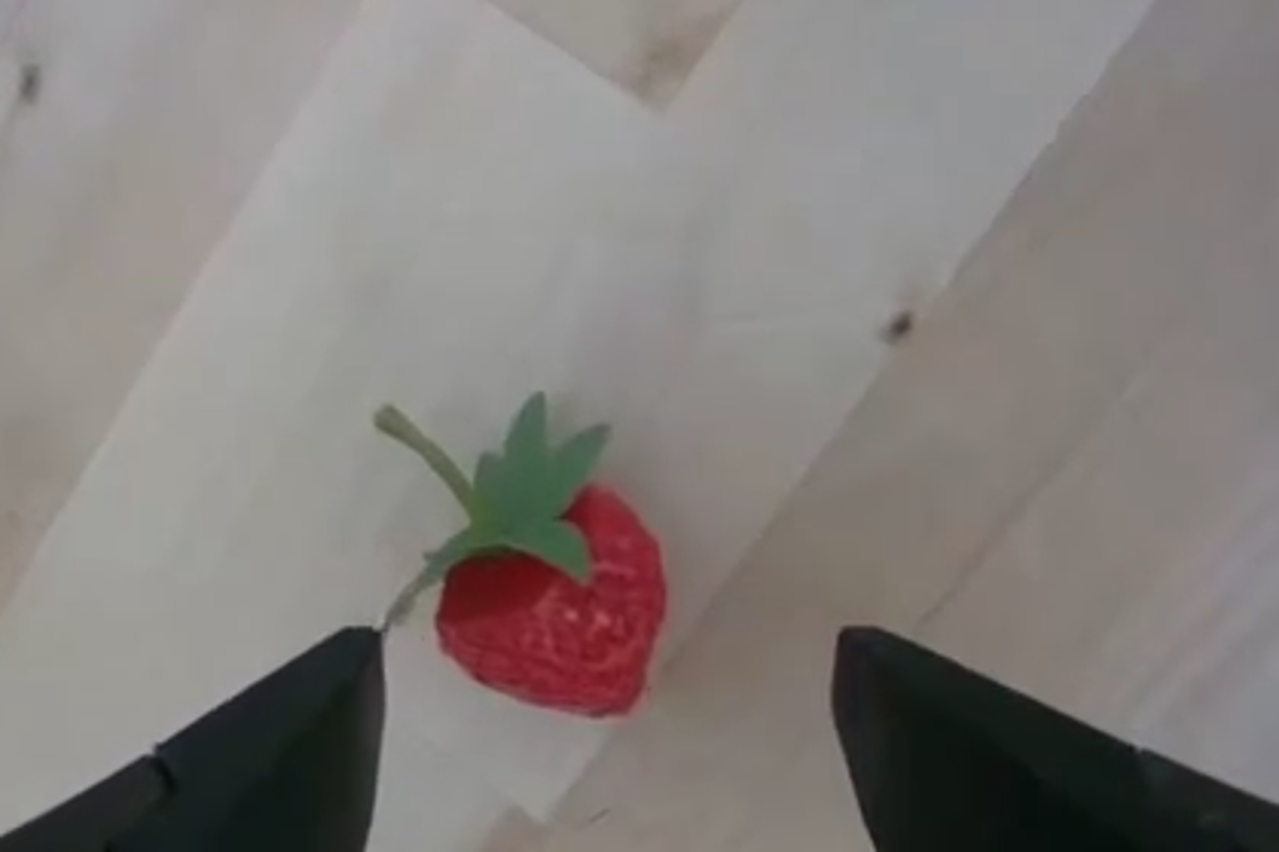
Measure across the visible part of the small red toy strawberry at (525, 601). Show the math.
Physical span ≈ 4.1 cm
Endpoints: (515, 421), (532, 701)
Span in the image = sqrt((532 - 515)^2 + (701 - 421)^2) = 281 px
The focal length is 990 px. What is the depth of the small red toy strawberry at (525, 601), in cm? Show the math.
Depth = focal length * physical span / span in the image = 990 * 4.1 / 281 = 14.4 cm
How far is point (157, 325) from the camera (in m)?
0.156
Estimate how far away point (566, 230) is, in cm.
14.5
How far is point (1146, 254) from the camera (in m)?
0.134
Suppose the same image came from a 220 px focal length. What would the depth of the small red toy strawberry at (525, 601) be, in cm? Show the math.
Depth = focal length * physical span / span in the image = 220 * 4.1 / 281 = 3.2 cm
